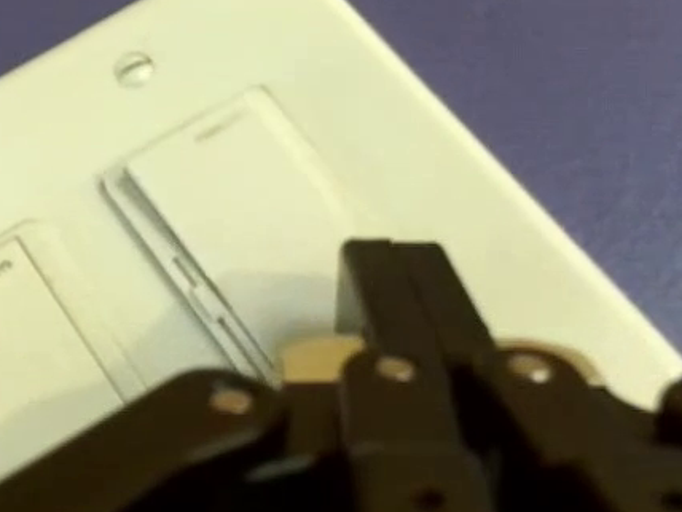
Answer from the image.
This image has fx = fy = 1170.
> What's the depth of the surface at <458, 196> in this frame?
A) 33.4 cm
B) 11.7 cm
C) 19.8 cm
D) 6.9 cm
C
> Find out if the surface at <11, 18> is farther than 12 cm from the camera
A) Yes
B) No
A
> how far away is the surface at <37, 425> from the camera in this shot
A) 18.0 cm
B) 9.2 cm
A
